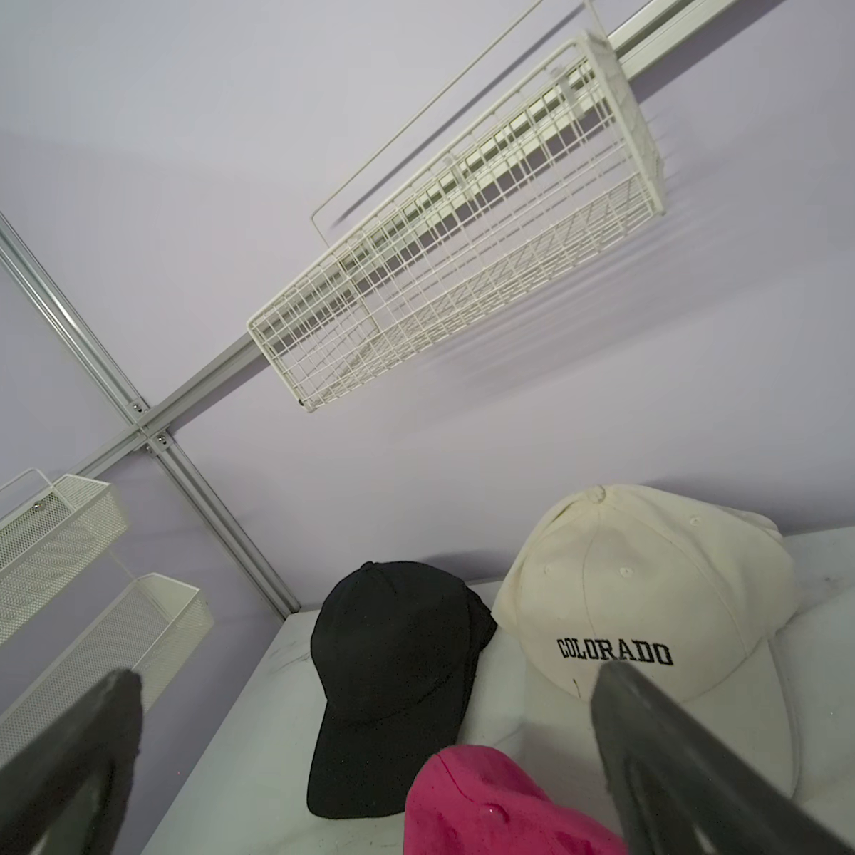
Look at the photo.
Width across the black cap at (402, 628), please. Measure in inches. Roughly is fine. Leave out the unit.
6
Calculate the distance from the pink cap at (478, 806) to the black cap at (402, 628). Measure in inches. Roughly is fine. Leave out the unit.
7
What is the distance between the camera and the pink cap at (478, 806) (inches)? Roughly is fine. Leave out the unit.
11
